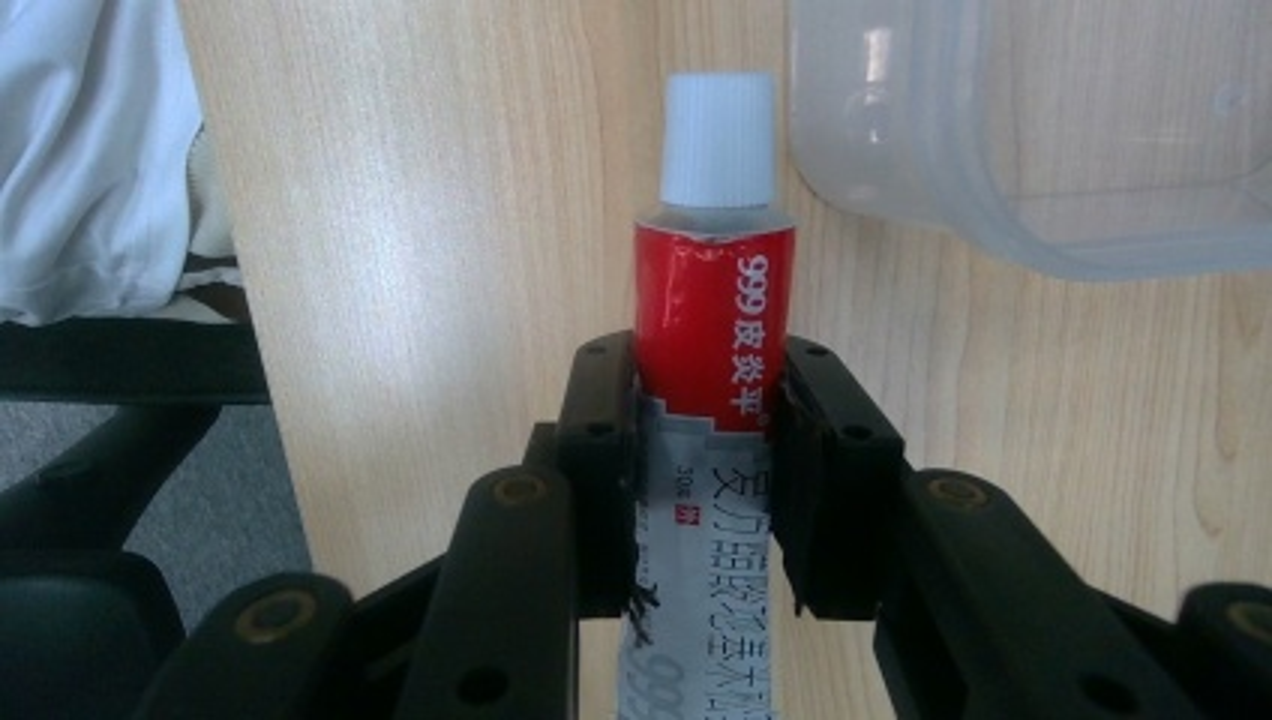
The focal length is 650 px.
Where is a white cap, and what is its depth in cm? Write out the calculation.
Pixel: (718, 139)
Opposite edges: (718, 73), (718, 208)
Span in the image = 208 - 73 = 135 px
Real span: about 1.7 cm
Distance from the camera = focal length * real span / span in the image = 650 * 1.7 / 135 = 8.2 cm
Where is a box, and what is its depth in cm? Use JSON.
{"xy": [1036, 136], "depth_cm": 21.4}
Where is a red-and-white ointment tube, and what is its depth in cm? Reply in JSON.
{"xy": [700, 346], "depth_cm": 8.6}
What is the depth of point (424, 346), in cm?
21.6
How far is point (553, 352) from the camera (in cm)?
22.0
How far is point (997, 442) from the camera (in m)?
0.24
